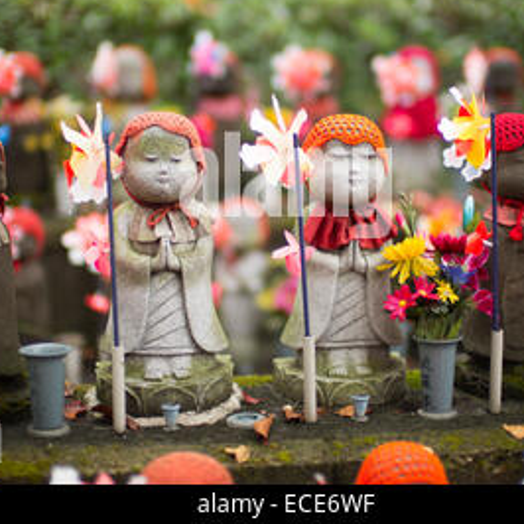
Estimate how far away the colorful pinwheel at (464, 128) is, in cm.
337.9
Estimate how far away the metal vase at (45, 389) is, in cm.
319.9
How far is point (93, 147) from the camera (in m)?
3.27
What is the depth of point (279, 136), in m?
3.34
